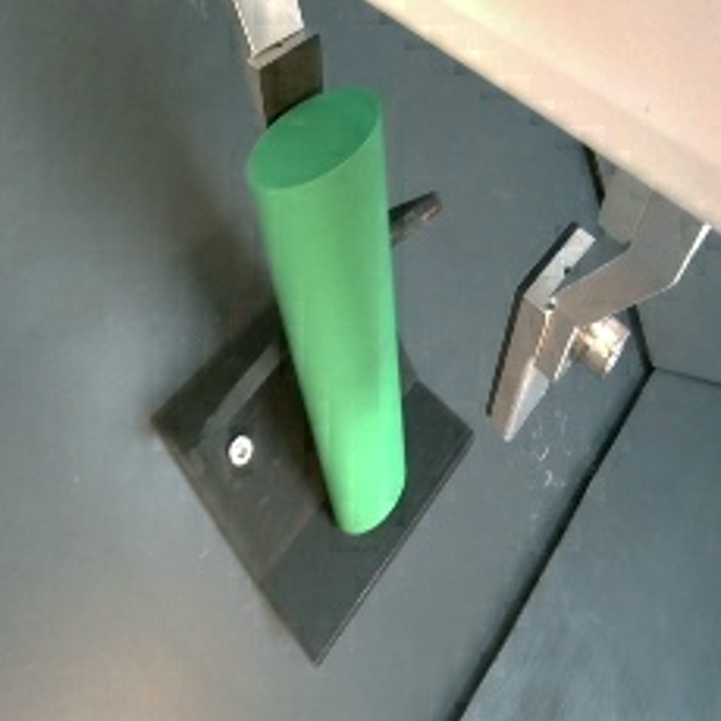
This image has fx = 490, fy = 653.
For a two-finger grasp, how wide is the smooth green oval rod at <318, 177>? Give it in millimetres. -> Just about 38 mm.
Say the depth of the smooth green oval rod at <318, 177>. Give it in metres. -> Approximately 0.13 m.
